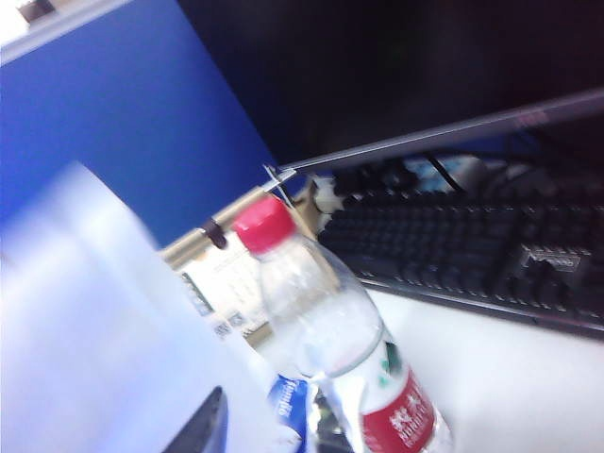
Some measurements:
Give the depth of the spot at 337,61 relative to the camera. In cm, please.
40.7
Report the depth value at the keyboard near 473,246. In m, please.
0.410
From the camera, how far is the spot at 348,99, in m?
0.430
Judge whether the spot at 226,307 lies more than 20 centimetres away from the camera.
yes
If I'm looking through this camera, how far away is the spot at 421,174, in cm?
59.0
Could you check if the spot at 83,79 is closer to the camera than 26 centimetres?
no
